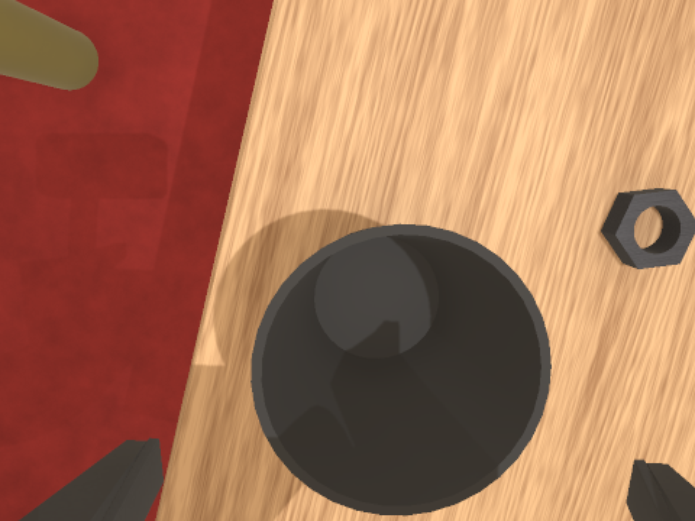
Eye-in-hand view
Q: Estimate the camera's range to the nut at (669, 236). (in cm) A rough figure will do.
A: roughly 31 cm
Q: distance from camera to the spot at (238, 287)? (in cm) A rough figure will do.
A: roughly 31 cm
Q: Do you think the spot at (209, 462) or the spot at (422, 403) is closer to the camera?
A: the spot at (422, 403)
